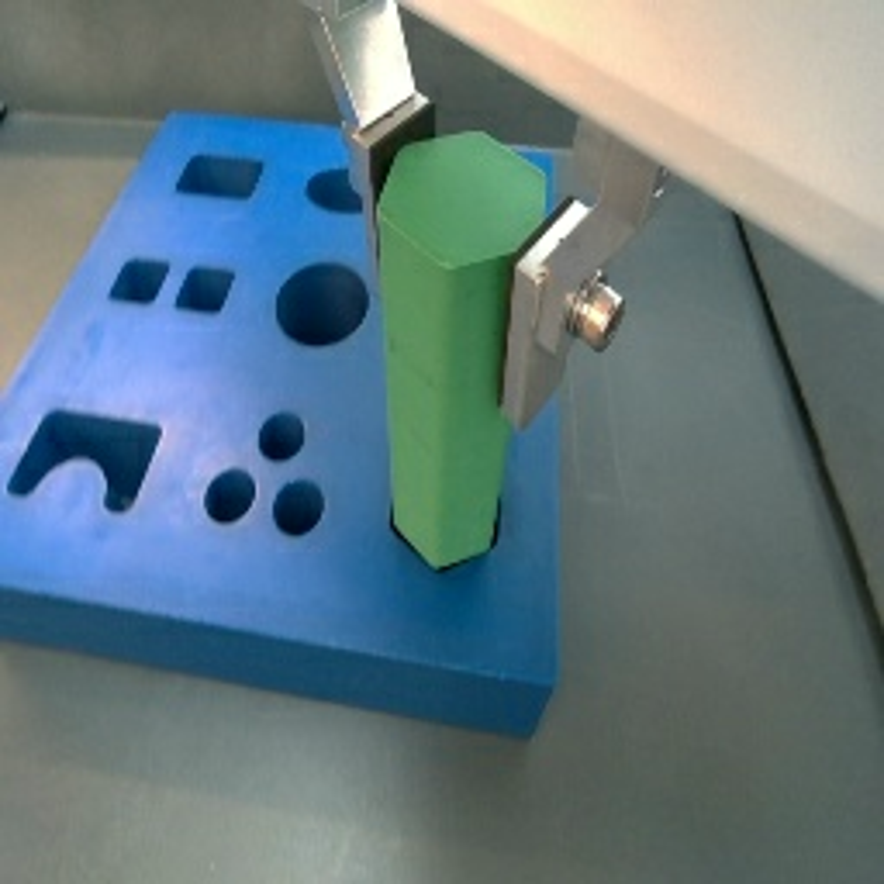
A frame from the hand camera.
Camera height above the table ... 22.0 cm
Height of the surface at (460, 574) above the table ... 4.9 cm
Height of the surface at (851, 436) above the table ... 1.6 cm
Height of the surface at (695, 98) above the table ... 18.5 cm
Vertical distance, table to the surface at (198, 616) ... 5.0 cm
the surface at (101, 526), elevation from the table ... 4.9 cm
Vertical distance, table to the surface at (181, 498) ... 4.9 cm
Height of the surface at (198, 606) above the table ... 5.0 cm
